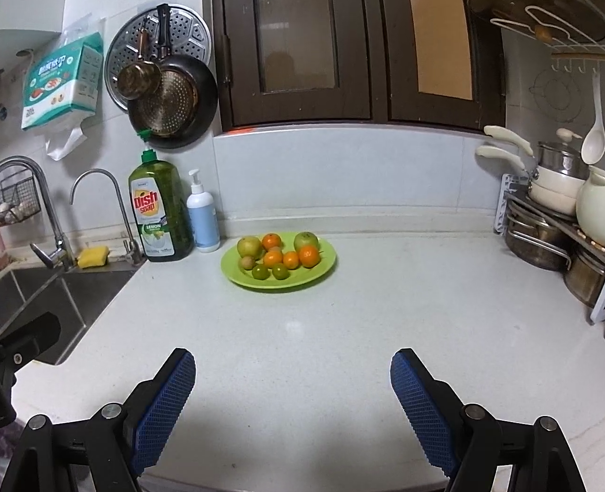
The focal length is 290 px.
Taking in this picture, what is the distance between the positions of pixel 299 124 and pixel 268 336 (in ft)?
1.61

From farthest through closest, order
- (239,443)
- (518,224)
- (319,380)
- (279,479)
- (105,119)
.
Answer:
(105,119) → (518,224) → (319,380) → (239,443) → (279,479)

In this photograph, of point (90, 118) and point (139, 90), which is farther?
point (90, 118)

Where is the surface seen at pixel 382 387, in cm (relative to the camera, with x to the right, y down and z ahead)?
(9.4, 16.1, 29.7)

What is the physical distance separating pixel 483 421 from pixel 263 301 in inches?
16.51

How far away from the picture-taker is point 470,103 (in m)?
0.61

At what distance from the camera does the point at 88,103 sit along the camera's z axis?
49.4 cm

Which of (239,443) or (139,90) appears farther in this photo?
(139,90)

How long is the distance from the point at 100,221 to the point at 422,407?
89.0 centimetres

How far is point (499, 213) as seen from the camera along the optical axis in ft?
2.07

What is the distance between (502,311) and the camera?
15.52 inches

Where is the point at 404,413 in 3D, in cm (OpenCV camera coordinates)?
(11.2, 17.7, 26.1)

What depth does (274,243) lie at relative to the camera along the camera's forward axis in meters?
0.59

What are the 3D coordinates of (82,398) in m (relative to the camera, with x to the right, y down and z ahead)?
(-0.293, 0.197, 0.265)

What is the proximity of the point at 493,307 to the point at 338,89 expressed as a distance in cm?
56.8

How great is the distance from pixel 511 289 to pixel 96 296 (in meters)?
0.85

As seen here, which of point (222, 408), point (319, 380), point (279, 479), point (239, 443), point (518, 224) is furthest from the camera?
point (518, 224)

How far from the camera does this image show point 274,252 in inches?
21.35

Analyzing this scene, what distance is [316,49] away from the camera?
59.3 cm

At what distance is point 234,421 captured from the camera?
26.3 cm

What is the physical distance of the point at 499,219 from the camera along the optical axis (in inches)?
25.19

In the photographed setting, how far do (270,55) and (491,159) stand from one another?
1.985ft

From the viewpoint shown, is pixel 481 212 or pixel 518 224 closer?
pixel 518 224
